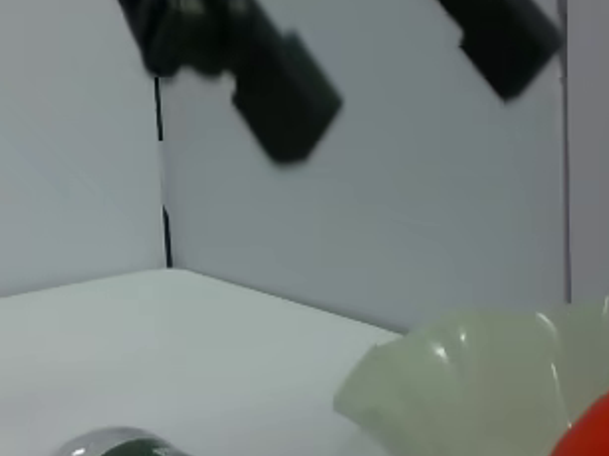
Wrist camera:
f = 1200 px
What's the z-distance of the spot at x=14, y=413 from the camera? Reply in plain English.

The distance between the lens and the spot at x=14, y=413 is 62.6 cm.

